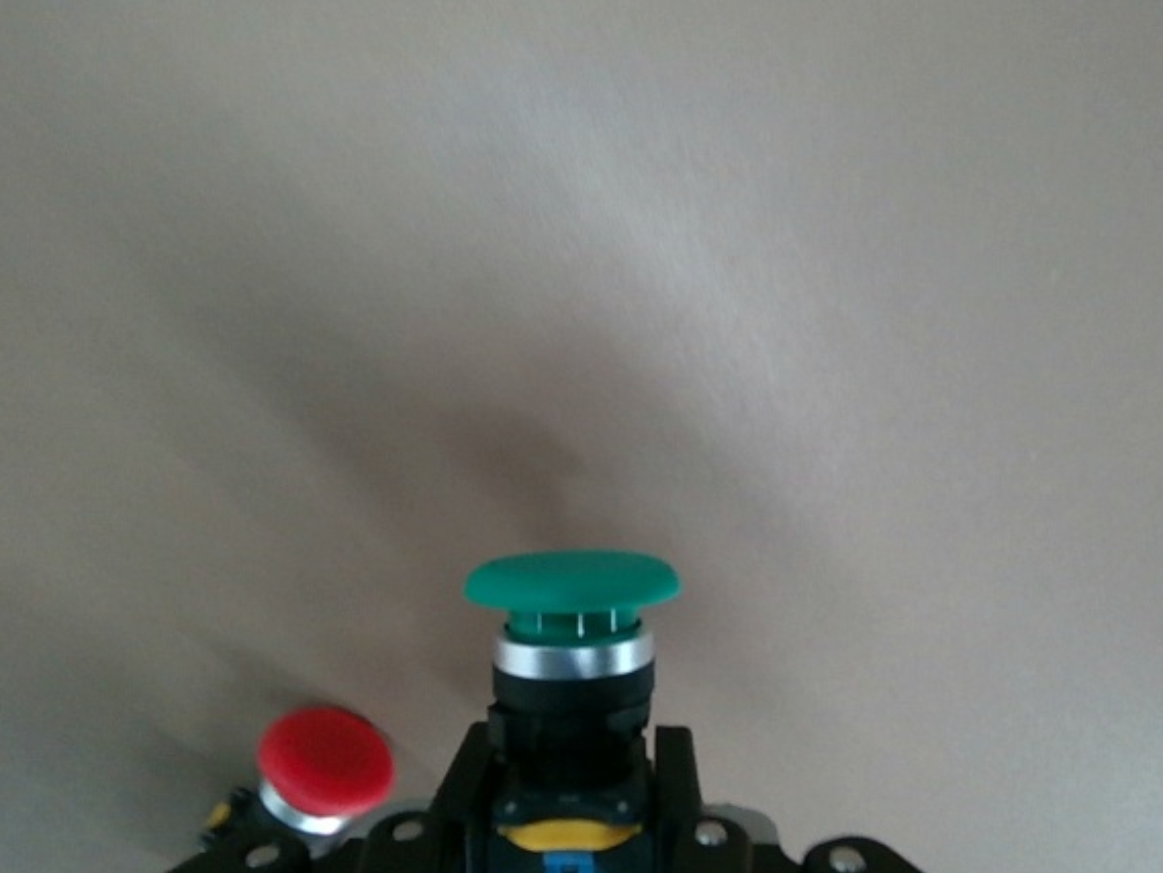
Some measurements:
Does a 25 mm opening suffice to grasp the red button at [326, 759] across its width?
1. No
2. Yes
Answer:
1. No
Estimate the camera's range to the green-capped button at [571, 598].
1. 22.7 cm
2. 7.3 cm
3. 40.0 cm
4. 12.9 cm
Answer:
4. 12.9 cm
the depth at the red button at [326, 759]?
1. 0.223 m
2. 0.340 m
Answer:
1. 0.223 m
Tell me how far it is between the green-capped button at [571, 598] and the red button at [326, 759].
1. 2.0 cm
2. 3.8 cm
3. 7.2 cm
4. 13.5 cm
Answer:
4. 13.5 cm
